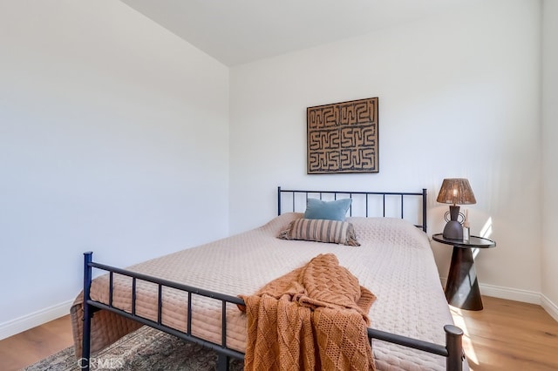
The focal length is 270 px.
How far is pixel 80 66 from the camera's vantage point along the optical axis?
2.18m

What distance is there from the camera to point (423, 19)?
2.64 m

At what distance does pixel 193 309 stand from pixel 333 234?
4.47ft

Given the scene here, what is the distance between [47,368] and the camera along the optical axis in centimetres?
152

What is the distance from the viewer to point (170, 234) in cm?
297

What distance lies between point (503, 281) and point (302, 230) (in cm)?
183

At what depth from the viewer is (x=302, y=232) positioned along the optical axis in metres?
2.34

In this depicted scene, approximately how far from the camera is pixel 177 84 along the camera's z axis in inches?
119

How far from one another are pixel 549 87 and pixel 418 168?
1098mm

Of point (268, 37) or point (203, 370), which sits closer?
point (203, 370)

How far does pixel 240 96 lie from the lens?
3.68 metres

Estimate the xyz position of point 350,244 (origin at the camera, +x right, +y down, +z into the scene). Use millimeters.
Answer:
(563, 460, 2131)

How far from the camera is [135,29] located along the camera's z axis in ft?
8.45

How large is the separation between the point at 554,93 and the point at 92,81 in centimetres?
363

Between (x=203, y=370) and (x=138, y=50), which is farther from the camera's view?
(x=138, y=50)

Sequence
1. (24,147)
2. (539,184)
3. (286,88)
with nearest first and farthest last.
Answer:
(24,147), (539,184), (286,88)

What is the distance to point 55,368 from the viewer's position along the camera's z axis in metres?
1.52

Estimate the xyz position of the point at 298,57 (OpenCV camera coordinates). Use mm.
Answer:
(235, -1531, 3266)

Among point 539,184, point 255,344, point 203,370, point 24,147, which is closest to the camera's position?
point 255,344

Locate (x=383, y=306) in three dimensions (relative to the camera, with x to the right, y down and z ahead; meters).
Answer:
(0.40, 0.47, 1.05)

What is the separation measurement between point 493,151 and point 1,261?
3.83 metres

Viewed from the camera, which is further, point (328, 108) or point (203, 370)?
point (328, 108)

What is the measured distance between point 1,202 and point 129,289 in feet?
4.11
